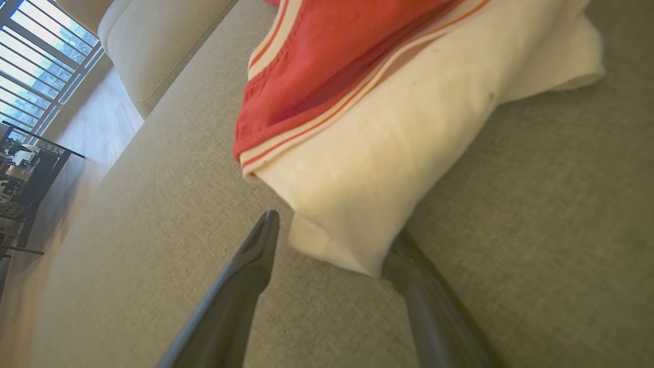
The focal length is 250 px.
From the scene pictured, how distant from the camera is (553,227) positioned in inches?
2.92

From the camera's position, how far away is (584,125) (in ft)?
0.26

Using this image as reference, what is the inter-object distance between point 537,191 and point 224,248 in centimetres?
13.1

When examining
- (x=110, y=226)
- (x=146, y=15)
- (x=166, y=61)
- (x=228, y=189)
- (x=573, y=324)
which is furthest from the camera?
(x=146, y=15)

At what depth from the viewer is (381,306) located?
0.09 metres

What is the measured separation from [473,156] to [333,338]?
0.273 feet

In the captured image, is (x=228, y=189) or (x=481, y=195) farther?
(x=228, y=189)

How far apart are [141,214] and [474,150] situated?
210mm

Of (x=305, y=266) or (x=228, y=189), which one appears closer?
(x=305, y=266)

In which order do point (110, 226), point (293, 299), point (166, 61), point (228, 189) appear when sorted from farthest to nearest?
point (166, 61) > point (110, 226) > point (228, 189) > point (293, 299)

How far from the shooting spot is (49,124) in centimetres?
261.4

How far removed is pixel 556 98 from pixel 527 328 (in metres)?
0.08

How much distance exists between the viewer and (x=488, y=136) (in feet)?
0.30

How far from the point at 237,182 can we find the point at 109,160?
178.1 cm

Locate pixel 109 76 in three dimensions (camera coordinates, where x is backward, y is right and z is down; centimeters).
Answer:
(-247.5, -224.9, -122.3)

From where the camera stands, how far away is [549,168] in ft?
0.26

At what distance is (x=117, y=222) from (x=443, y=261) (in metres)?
0.24

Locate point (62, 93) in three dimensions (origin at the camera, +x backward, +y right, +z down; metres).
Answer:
(-2.633, -2.977, -1.146)

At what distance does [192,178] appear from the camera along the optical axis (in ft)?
0.53

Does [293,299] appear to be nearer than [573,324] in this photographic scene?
No

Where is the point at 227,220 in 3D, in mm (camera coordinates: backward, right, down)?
(-131, -53, 13)

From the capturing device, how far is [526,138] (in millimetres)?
84

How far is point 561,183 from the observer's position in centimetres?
7.7
